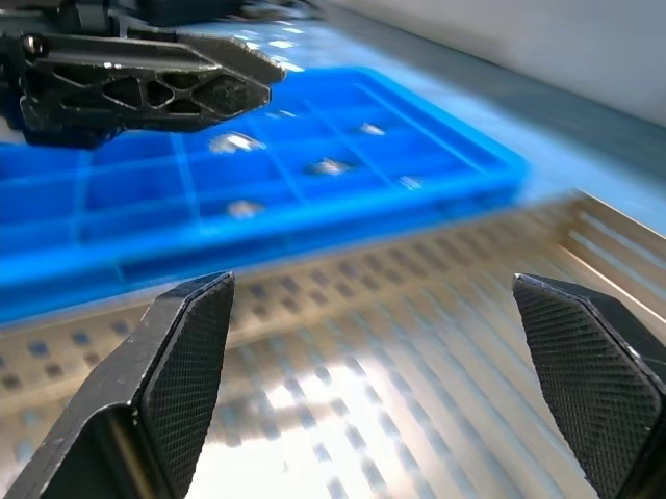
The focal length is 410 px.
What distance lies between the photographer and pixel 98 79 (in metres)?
0.123

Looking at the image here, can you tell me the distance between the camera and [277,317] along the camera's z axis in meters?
0.200

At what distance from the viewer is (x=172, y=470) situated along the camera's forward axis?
66 mm

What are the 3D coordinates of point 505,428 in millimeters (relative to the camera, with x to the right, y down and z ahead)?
(73, 74, 166)

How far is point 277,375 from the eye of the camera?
18.2cm

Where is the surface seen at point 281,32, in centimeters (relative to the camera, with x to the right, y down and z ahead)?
(-8.3, -40.0, 74.7)

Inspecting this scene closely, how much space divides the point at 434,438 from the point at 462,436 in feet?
0.038

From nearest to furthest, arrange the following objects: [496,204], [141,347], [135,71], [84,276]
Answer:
1. [141,347]
2. [135,71]
3. [84,276]
4. [496,204]

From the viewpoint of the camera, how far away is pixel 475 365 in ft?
0.624

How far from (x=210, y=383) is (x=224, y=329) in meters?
0.014

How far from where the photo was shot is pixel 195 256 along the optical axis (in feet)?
0.562

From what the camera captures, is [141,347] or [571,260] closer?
[141,347]

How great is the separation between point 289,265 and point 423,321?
76 mm

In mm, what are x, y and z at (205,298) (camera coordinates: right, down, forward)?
(-25, 10, 84)

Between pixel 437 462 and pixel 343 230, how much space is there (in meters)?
0.105

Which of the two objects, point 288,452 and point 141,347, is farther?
point 288,452

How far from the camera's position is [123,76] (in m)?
0.122

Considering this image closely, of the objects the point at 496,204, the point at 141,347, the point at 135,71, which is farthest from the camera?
the point at 496,204

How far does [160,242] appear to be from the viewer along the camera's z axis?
16.1 cm

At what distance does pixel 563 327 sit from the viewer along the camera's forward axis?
3.26 inches

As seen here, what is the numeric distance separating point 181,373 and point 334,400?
4.58 inches

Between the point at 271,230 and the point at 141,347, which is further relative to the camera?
the point at 271,230

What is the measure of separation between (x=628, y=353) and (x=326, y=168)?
0.753 ft
